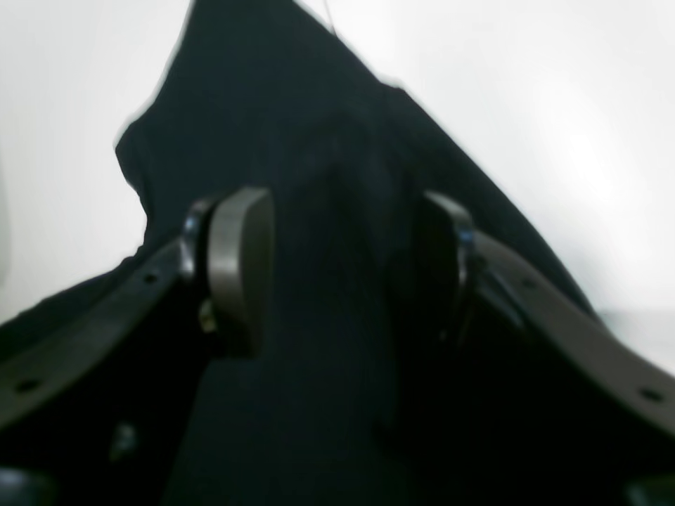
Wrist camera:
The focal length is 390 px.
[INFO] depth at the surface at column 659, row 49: 15 centimeters
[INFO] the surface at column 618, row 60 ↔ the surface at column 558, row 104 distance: 3 centimeters
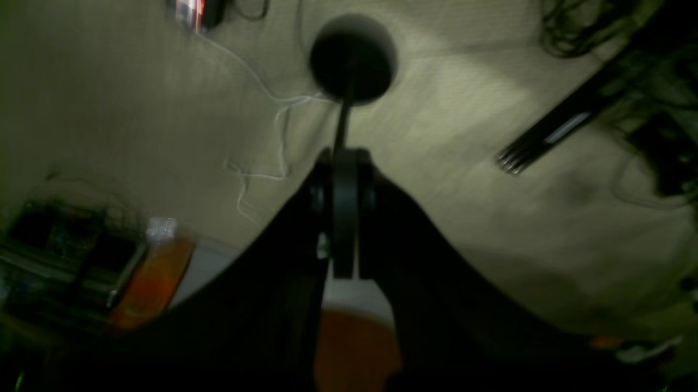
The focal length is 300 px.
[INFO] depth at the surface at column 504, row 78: 22 centimeters
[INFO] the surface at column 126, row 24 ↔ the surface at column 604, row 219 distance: 47 centimeters
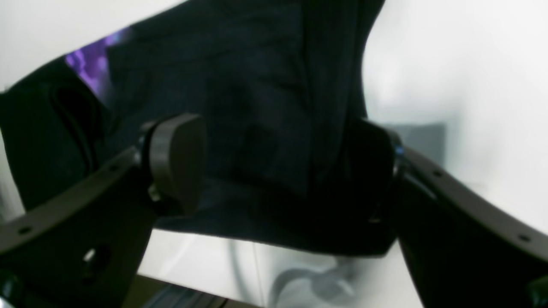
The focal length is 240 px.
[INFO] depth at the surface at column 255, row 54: 16 centimeters
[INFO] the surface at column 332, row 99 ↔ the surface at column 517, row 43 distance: 9 centimeters
